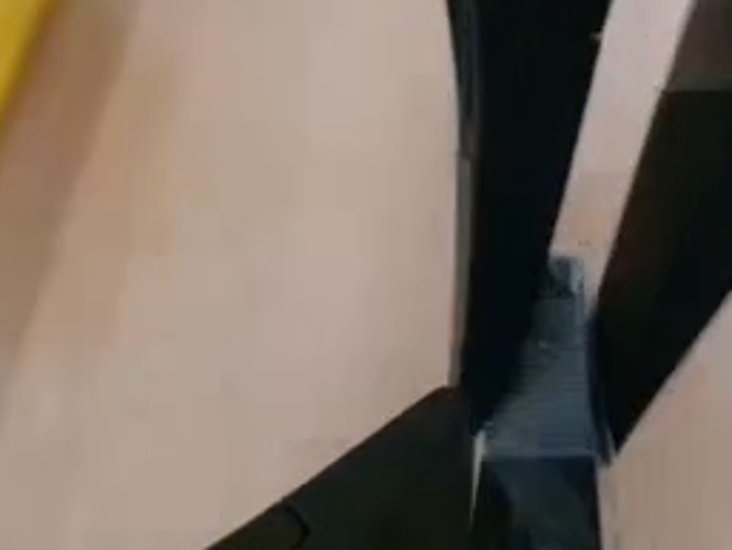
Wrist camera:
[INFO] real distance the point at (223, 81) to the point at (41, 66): 52 mm
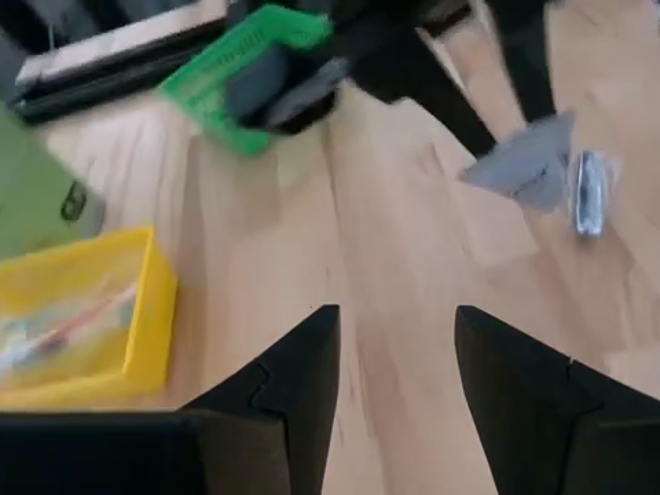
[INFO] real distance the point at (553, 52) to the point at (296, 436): 446 mm
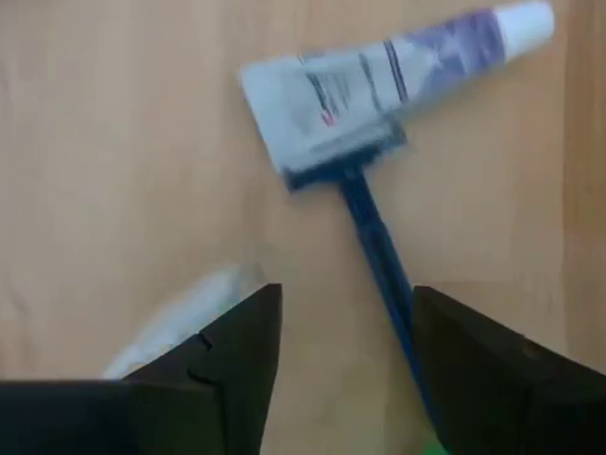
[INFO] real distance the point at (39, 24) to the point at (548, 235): 186 mm
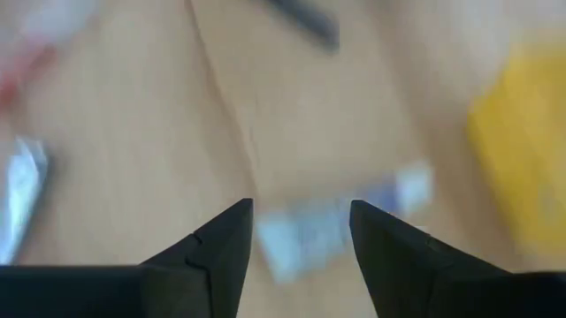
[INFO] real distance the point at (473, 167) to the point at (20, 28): 318 mm
